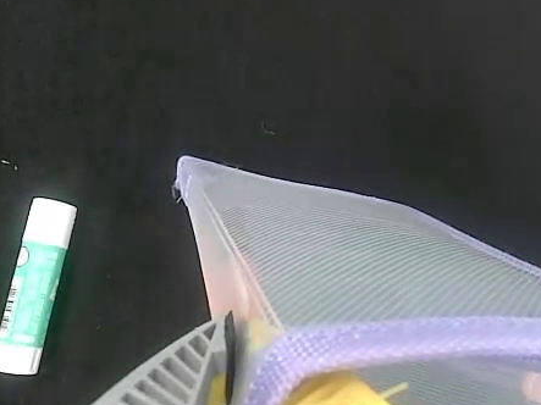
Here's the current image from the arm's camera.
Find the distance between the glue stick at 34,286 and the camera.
About 26.4 cm.
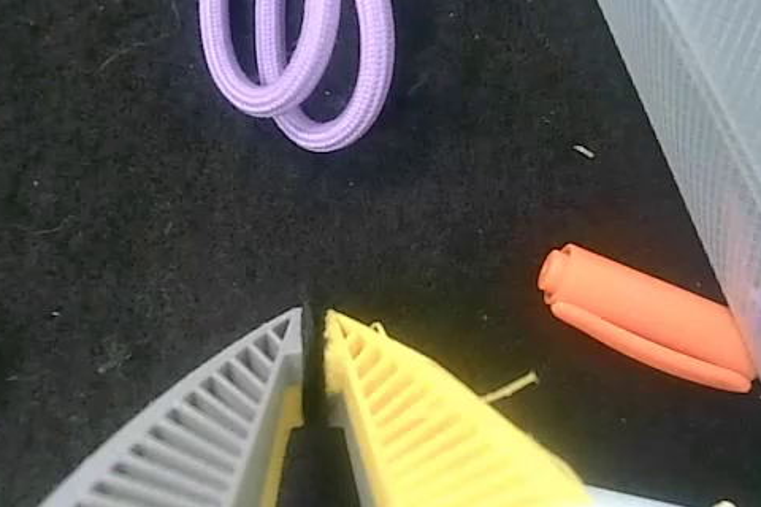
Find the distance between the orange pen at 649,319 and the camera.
About 12.7 cm.
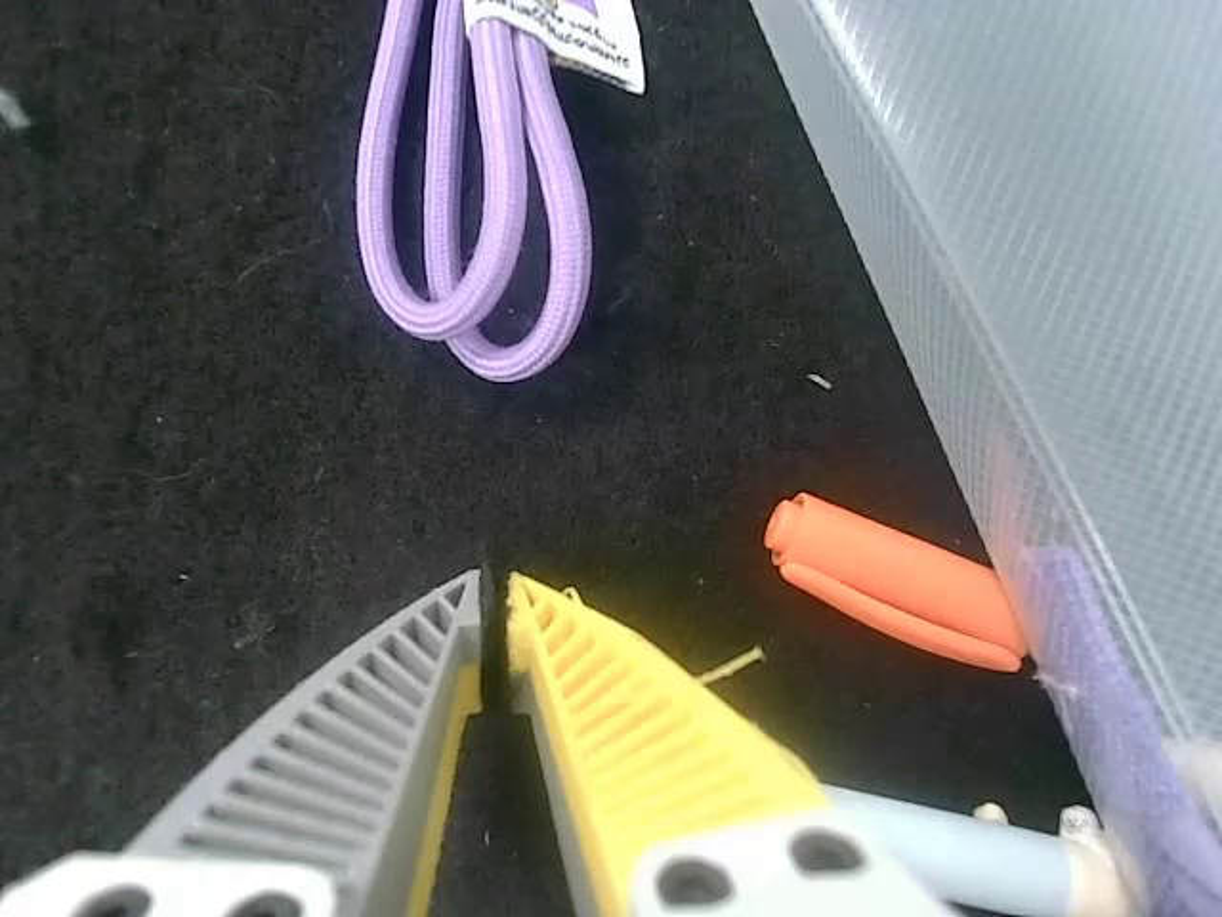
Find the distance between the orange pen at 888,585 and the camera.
About 12.7 cm.
